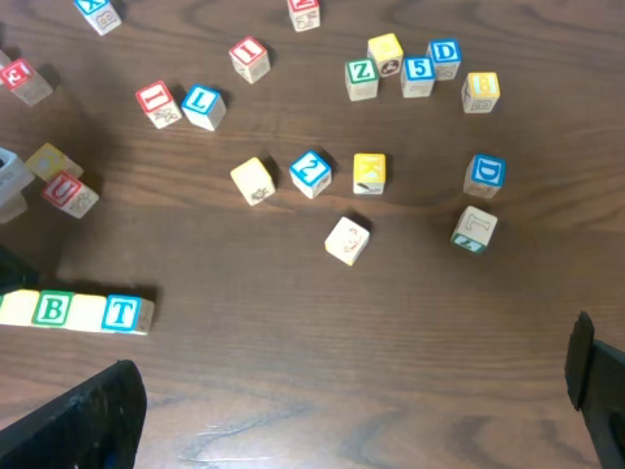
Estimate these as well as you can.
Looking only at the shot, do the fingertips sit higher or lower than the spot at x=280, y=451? Higher.
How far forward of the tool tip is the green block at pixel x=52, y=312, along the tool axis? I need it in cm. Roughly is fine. ~23 cm.
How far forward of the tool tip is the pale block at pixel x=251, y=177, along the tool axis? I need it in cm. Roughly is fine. ~32 cm.
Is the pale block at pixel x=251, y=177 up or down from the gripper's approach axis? Down.
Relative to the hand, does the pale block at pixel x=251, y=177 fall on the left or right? Left.
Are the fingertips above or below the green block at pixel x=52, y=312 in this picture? Below.
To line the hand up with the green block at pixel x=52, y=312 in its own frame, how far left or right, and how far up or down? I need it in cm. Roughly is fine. Left: 26 cm, down: 14 cm.
